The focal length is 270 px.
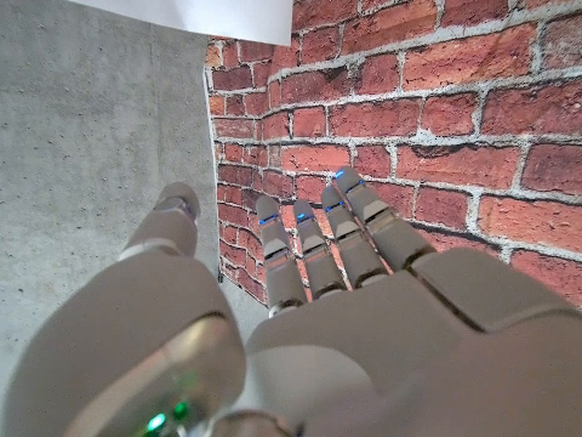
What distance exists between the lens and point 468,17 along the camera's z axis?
0.372 metres

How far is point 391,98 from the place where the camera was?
46.9 cm

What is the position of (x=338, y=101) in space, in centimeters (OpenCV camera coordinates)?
(9.7, -21.3, 53.7)

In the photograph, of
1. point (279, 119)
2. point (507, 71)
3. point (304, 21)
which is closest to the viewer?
point (507, 71)

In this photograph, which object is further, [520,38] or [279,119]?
[279,119]

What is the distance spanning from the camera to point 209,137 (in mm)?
944

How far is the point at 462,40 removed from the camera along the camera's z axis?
381 millimetres

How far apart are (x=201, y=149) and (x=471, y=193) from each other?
805mm

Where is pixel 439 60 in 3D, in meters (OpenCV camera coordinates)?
(0.228, -0.223, 0.406)

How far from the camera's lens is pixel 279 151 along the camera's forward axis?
67.7 centimetres

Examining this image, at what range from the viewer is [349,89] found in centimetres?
51.5

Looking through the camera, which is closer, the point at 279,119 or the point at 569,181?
the point at 569,181

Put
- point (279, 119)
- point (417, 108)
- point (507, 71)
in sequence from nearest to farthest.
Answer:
1. point (507, 71)
2. point (417, 108)
3. point (279, 119)

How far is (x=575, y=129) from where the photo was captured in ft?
1.005

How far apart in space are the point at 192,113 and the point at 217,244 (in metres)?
0.435

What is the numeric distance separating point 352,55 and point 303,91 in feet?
0.406

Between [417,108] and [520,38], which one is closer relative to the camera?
[520,38]

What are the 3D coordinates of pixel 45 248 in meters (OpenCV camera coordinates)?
(-0.623, 0.070, 0.726)

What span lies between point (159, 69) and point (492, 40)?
80.0cm

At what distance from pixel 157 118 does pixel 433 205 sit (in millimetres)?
777

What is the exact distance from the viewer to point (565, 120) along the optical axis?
31.0cm

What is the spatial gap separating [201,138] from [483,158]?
811 mm

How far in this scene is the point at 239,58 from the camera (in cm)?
80.6
